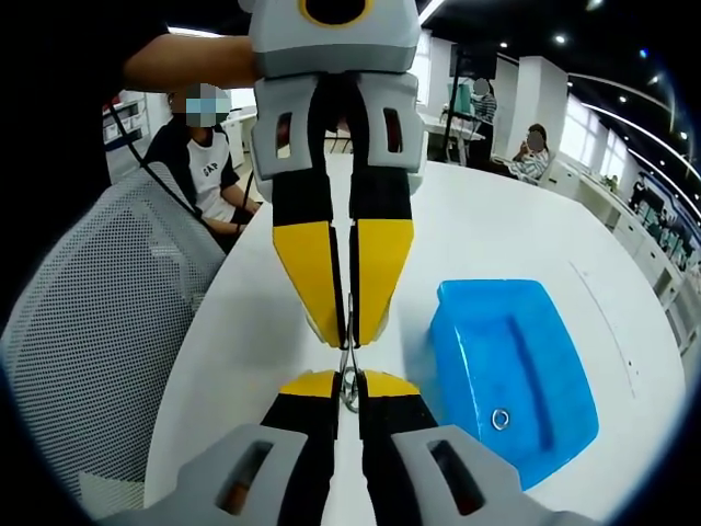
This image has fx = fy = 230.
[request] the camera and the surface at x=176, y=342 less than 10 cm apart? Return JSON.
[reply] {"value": false}
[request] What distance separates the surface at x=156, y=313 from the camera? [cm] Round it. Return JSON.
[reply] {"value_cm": 17}
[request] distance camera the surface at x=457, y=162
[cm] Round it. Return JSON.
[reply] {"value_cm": 195}
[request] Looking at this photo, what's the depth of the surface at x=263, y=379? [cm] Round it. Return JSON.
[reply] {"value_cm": 16}
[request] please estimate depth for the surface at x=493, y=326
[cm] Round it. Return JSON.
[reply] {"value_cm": 20}
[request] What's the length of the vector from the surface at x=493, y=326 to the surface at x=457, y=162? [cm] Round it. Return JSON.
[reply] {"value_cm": 226}
